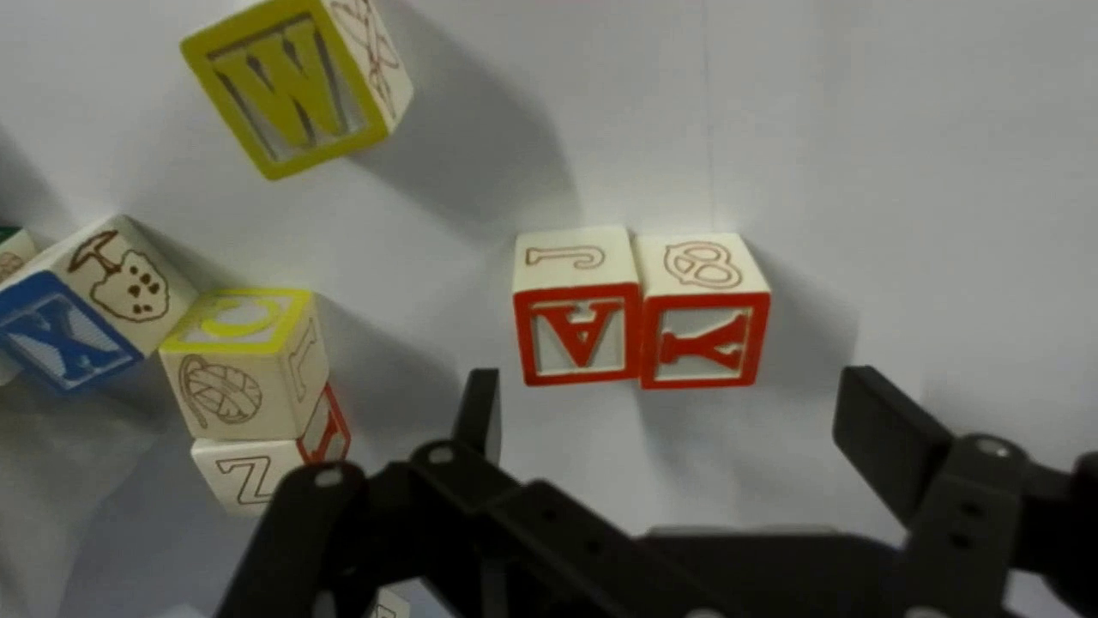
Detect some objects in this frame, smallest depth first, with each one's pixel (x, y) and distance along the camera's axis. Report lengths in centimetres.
wooden alphabet block: [301, 85]; 12.0 cm
wooden alphabet block: [98, 301]; 14.8 cm
wooden alphabet block: [576, 304]; 15.1 cm
wooden alphabet block: [707, 300]; 15.2 cm
wooden alphabet block: [243, 364]; 15.9 cm
wooden alphabet block: [17, 248]; 16.4 cm
wooden alphabet block: [244, 475]; 18.1 cm

